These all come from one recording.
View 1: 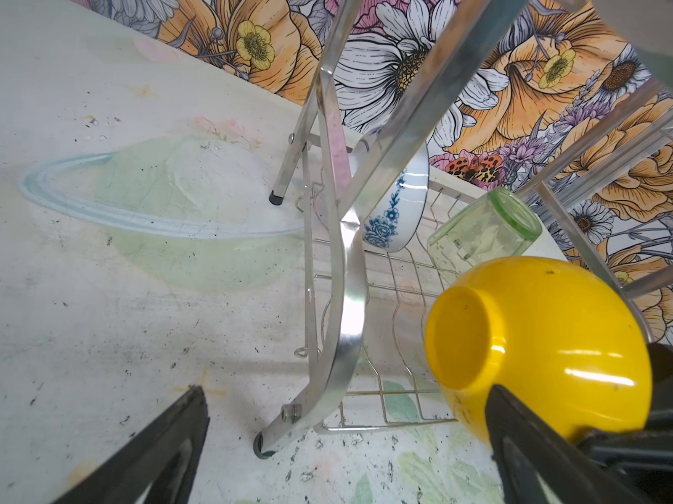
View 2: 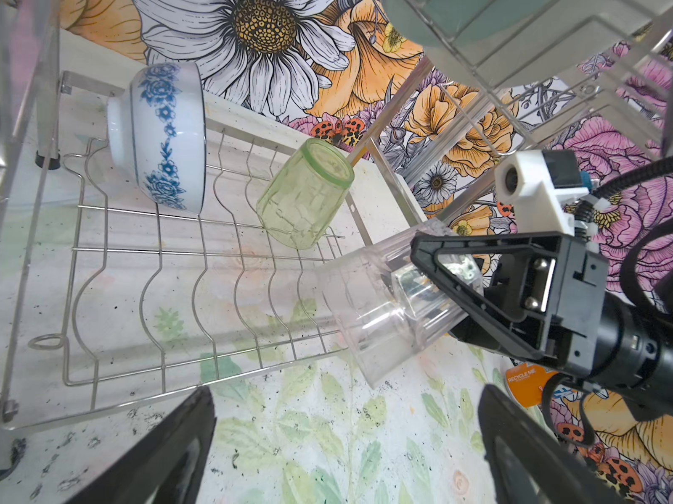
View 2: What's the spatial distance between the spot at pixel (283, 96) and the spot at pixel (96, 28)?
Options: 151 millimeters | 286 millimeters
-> 286 millimeters
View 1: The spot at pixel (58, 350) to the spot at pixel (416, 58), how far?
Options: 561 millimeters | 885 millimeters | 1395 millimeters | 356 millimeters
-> 561 millimeters
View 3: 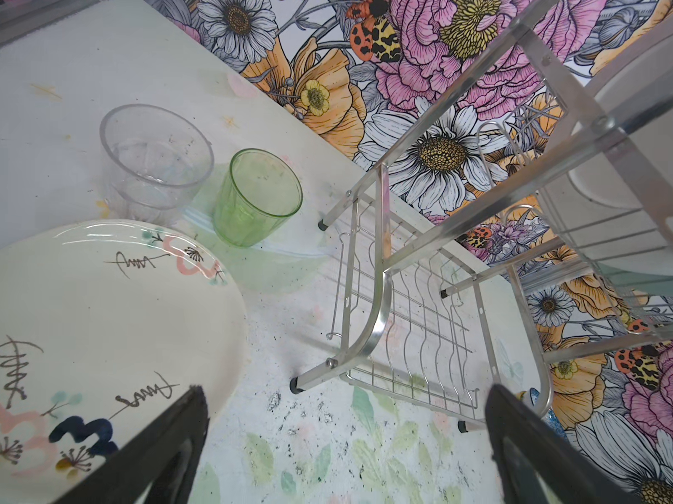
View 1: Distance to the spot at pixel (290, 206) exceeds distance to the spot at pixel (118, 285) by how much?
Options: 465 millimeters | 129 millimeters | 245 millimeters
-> 129 millimeters
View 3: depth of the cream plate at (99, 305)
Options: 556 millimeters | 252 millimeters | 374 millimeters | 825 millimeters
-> 252 millimeters
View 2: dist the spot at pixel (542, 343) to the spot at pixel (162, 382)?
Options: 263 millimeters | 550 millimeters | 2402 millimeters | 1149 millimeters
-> 263 millimeters
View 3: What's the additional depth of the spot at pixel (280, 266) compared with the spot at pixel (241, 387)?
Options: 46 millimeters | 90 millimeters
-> 90 millimeters
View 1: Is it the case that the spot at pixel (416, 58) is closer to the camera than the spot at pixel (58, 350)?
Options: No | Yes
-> No
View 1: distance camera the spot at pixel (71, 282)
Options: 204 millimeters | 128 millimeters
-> 204 millimeters
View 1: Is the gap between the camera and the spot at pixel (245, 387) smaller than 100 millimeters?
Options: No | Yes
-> No
